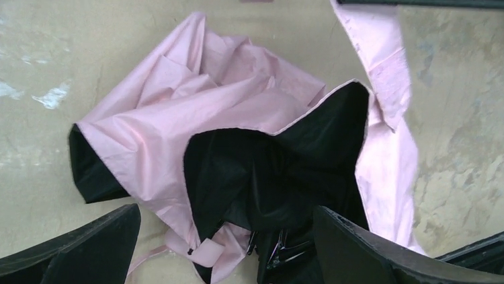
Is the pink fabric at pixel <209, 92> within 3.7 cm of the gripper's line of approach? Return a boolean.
True
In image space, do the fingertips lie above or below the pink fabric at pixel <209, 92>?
The fingertips appear below the pink fabric at pixel <209, 92> in the 2D image.
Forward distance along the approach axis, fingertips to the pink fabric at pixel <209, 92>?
Ignoring sideways offset, the pink fabric at pixel <209, 92> is ahead of the fingertips along the gripper's pointing direction by 90 mm.
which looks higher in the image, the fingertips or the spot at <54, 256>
In the image, the fingertips appear higher than the spot at <54, 256>.
